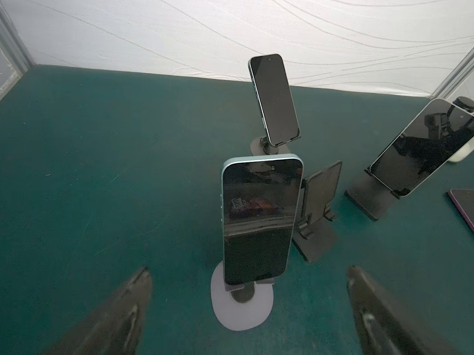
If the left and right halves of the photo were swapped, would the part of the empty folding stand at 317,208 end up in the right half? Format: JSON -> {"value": "no"}
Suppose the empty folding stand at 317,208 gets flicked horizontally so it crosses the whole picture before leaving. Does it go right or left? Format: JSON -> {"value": "left"}
